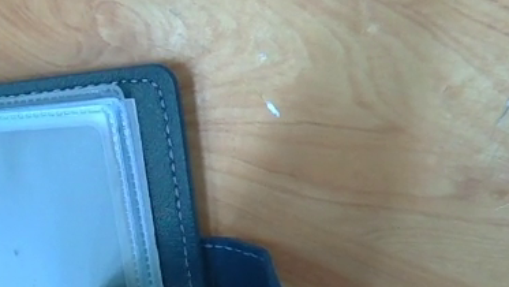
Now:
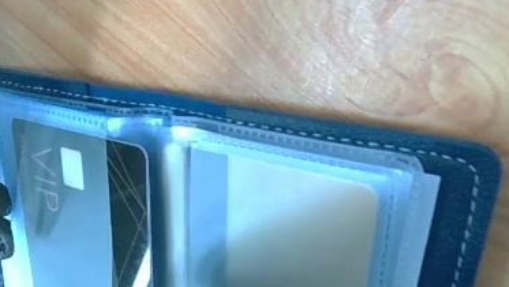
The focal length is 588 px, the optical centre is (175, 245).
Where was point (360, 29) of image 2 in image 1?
[36, 0]
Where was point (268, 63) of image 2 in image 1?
out of view
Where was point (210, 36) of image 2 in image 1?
out of view
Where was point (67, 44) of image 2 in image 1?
out of view
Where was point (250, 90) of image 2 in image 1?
out of view
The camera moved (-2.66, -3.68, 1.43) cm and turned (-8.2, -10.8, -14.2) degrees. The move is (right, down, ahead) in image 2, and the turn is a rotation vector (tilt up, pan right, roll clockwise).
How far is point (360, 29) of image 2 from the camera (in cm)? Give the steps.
In image 1: (36, 0)
Lens distortion: small
Without the rotation = (36, 0) rotated by (8.2, 10.8, 14.2) degrees = (221, -115)
Shift in y = -115 - 29 = -144 px
Pixels from centre = -115 - 245 = -360 px
Depth = (focal length * move down - pixels from centre * move ahead) / shift = (588 * (-3.68) - (-360) * 1.43) / (-144) = (-2163.84 - (-514.8)) / (-144) = -1649.04 / (-144) = 11.5 cm
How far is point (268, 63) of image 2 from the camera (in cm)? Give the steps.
In image 1: out of view, so can't triangulate
Depth: about 12.8 cm
